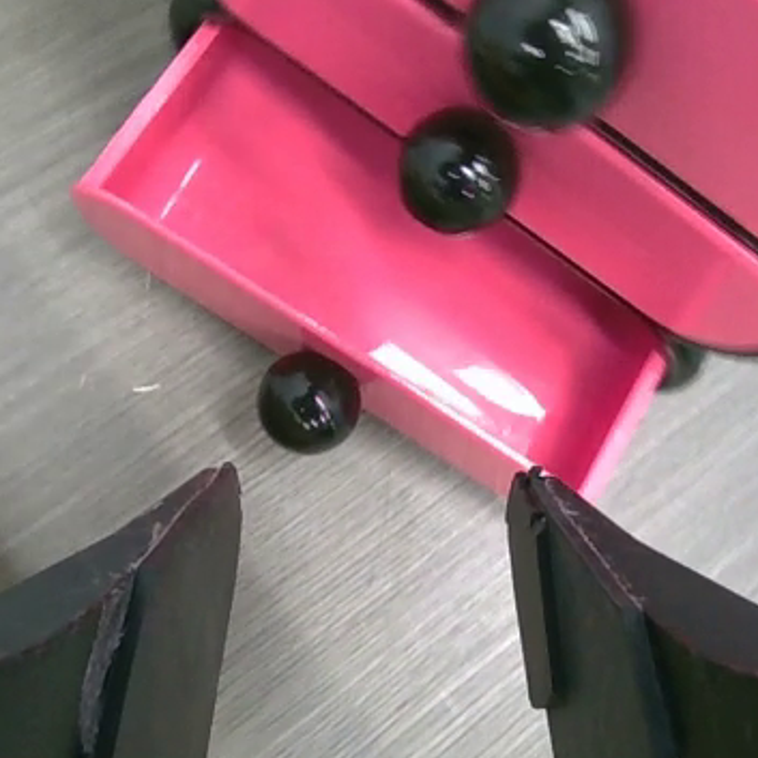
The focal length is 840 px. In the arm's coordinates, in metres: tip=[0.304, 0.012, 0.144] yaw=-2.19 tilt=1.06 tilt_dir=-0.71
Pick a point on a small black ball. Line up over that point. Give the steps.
Small black ball: at (546, 31)
Going straight down, the gripper lands at: (320, 520)
Gap right in the image ≈ 0.026 m
Gap up in the image ≈ 0.080 m
Image right, in the arm's axes = (cos(yaw), sin(yaw)) = (cos(-2.19), sin(-2.19)) = (-0.580, -0.814)
Image up, in the arm's axes = (-sin(yaw), cos(yaw)) = (0.814, -0.580)
Move = gap right × image right + gap up × image up = 0.026 × (-0.580, -0.814) + 0.080 × (0.814, -0.580) = (0.050, -0.068) m
Goal = tip + move = (0.304, 0.012) + (0.050, -0.068) = (0.354, -0.056) m
Distance to move = √(0.050² + (-0.068)²) = 0.084 m
Lined up already (within 0.02 m)? 0.084 ≥ 0.02, so no
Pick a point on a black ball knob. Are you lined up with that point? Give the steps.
Black ball knob: at (308, 396)
Going straight down, the gripper lands at: (320, 520)
Gap right in the image ≈ -0.007 m
Gap up in the image ≈ 0.033 m
Image right, in the arm's axes = (cos(yaw), sin(yaw)) = (cos(-2.19), sin(-2.19)) = (-0.580, -0.814)
Image up, in the arm's axes = (-sin(yaw), cos(yaw)) = (0.814, -0.580)
Move = gap right × image right + gap up × image up = -0.007 × (-0.580, -0.814) + 0.033 × (0.814, -0.580) = (0.031, -0.013) m
Goal = tip + move = (0.304, 0.012) + (0.031, -0.013) = (0.335, -0.001) m
Distance to move = √(0.031² + (-0.013)²) = 0.034 m
Lined up (within 0.02 m)? 0.034 ≥ 0.02, so no
